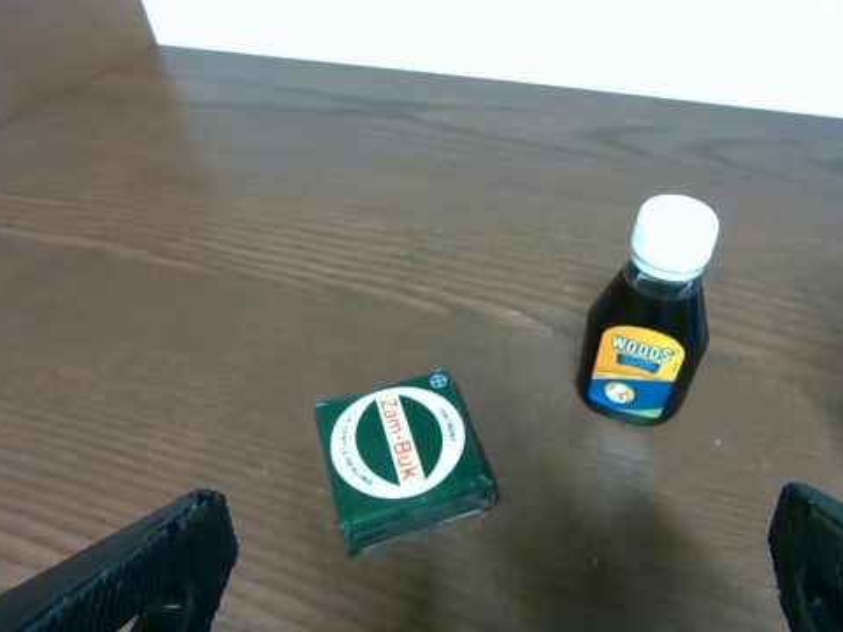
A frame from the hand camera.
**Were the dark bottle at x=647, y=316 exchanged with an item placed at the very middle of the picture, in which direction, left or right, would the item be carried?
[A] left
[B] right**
B

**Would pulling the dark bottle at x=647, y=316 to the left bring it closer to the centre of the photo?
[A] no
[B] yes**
B

